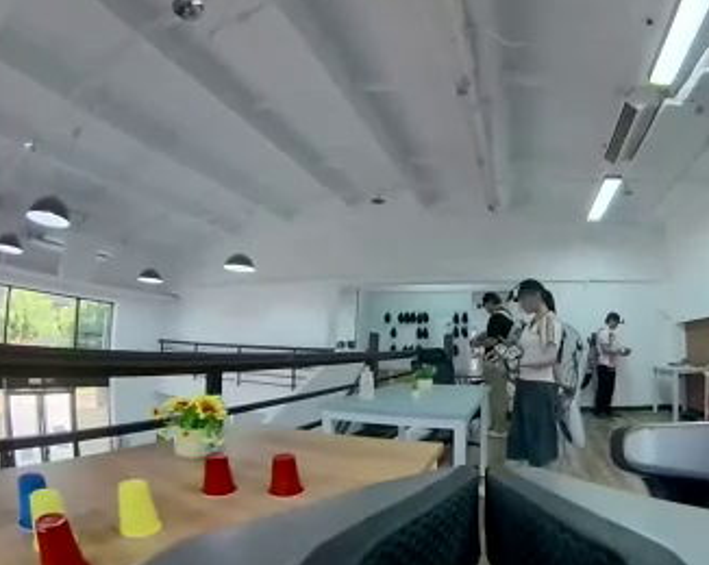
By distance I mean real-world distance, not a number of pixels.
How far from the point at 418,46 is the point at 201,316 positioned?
639.7 centimetres

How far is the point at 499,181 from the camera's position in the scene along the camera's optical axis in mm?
4220

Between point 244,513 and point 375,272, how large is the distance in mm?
5467

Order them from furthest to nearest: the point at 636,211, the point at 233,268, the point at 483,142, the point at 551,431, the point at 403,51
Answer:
1. the point at 233,268
2. the point at 636,211
3. the point at 483,142
4. the point at 403,51
5. the point at 551,431

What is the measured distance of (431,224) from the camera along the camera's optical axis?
568.7cm

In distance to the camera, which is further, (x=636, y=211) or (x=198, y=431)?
(x=636, y=211)

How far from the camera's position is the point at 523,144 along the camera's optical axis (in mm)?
3471

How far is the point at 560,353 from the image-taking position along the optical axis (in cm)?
176.2

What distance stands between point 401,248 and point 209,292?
4.104 metres

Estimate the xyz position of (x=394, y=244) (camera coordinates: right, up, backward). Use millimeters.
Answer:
(693, 683, -5900)

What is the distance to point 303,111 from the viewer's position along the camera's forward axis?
13.077ft

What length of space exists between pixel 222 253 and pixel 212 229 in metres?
0.552

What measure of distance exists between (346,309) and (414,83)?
396.4 centimetres

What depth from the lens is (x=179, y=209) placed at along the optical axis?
6305mm

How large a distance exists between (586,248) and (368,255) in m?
3.794

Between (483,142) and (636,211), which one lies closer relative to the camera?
(483,142)

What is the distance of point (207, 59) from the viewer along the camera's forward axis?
3243 millimetres

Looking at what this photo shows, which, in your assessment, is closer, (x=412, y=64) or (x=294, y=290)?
(x=412, y=64)

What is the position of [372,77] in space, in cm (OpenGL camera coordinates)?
(7.2, 206.7, -313.5)

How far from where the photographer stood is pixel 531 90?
260.7cm

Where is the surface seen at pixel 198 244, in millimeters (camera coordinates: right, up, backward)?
(-3407, 831, -7438)

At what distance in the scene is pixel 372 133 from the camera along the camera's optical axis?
379.4 cm

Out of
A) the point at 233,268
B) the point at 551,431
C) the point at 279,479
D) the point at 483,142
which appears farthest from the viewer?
the point at 233,268
